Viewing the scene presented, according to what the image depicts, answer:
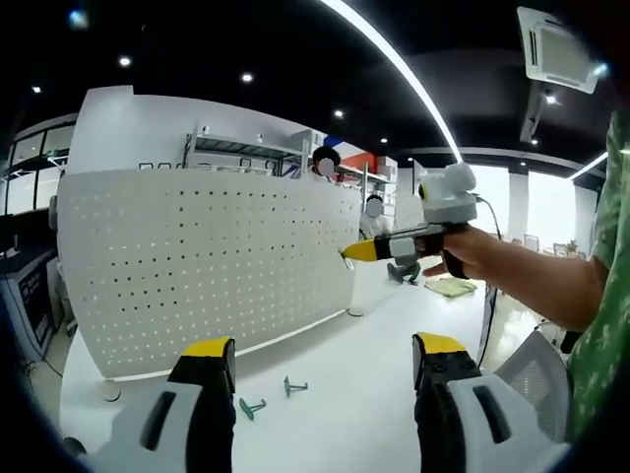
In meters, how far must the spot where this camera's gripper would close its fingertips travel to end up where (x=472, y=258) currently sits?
0.205

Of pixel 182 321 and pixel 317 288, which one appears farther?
pixel 317 288

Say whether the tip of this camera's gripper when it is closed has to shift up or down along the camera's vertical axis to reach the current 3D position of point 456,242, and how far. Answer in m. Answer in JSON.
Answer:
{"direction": "up", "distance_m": 0.049}

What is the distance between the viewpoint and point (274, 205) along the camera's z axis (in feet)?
1.310

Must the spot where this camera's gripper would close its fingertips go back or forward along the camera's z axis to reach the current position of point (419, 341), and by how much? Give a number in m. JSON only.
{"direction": "back", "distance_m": 0.033}

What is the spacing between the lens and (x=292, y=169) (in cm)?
328.2

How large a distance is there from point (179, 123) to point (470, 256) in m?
3.015

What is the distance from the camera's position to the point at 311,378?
33.7 cm

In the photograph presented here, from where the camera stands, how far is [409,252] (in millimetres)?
229

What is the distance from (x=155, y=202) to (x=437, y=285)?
40.82 inches

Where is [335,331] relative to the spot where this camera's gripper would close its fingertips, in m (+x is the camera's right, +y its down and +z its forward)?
(0.041, 0.187, 0.390)

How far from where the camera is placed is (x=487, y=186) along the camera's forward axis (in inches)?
157.46

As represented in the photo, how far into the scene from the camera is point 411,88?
220.7cm

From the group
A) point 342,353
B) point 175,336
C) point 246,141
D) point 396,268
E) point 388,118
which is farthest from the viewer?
point 388,118

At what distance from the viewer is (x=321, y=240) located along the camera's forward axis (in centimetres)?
51.0

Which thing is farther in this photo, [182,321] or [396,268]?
[396,268]

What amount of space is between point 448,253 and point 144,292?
46.3 cm

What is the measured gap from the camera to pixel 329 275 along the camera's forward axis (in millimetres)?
550

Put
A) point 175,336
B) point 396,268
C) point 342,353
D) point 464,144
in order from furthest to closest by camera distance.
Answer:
point 464,144 > point 396,268 > point 342,353 > point 175,336

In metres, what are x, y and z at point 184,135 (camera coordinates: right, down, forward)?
(-1.733, -1.351, 1.985)

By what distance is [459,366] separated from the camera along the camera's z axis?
62 millimetres

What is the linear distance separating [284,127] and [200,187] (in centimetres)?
332.9

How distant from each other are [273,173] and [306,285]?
2.929 metres

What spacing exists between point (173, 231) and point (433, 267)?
419 millimetres

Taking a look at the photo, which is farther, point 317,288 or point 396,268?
point 396,268

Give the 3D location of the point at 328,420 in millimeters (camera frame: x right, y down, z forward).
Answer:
(12, 280, 237)

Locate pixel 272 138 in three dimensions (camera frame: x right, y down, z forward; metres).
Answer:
(-0.761, -1.623, 2.942)
